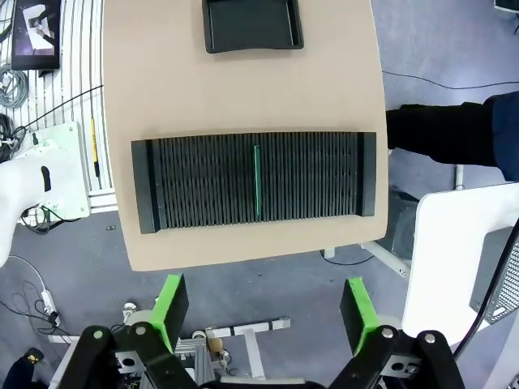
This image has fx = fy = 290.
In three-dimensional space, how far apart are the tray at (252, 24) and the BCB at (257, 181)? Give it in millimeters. Around 324 mm
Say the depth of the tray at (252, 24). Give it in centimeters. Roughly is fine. Around 51 cm
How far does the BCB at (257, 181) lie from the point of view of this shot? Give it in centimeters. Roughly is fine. Around 56 cm
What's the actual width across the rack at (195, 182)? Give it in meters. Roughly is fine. Around 0.18 m
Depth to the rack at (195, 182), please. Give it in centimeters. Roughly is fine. Around 55 cm
